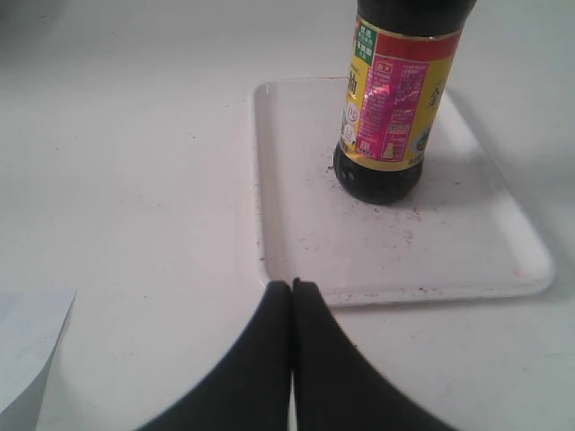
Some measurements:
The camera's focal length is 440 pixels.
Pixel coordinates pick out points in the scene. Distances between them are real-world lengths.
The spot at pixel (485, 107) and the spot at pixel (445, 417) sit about 31 cm from each other.
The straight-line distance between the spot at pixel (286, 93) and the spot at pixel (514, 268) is 26 cm.
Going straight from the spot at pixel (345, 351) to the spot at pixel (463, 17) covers 22 cm.
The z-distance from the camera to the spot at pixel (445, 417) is 22 cm.
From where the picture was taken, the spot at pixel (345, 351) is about 8 cm away.
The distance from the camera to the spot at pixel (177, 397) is 23 cm.
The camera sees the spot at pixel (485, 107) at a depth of 44 cm.
